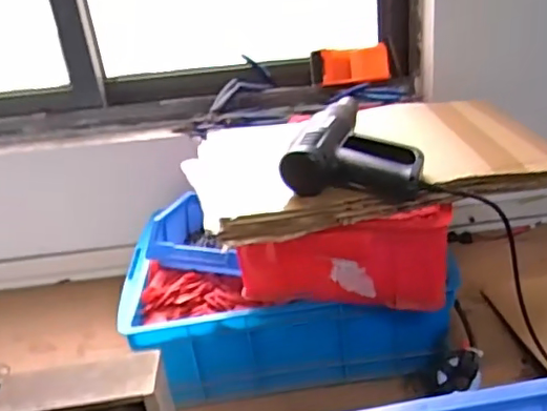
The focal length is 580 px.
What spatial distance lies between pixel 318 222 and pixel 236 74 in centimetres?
59.2

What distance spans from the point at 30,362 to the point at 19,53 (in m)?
0.813

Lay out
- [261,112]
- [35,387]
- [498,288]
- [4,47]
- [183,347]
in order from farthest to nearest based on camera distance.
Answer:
[4,47] > [261,112] > [498,288] > [183,347] > [35,387]

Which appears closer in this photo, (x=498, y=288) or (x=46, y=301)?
(x=498, y=288)

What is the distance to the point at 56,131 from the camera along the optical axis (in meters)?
1.251

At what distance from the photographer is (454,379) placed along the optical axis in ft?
2.793

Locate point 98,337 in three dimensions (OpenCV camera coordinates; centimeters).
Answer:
(-33.4, 25.4, 114.7)

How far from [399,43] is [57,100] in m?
0.718

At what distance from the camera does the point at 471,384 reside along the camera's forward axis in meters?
0.846

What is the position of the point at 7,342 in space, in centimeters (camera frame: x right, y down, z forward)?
(-49.2, 25.5, 112.8)

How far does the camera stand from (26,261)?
1263 mm

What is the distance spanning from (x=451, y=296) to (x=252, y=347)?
31.0 cm

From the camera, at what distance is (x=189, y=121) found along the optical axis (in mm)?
1204

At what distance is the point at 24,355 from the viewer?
43.12 inches

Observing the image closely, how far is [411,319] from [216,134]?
0.434 meters

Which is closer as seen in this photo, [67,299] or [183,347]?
[183,347]

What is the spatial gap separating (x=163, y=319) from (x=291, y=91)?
563 mm

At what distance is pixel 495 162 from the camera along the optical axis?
2.655ft

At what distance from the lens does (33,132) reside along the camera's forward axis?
1.256 m

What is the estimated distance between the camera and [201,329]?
0.872 m

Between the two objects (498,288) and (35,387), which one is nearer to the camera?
(35,387)

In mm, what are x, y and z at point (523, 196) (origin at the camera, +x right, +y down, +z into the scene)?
(557, -21, 1263)

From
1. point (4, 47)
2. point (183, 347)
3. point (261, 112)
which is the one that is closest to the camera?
point (183, 347)
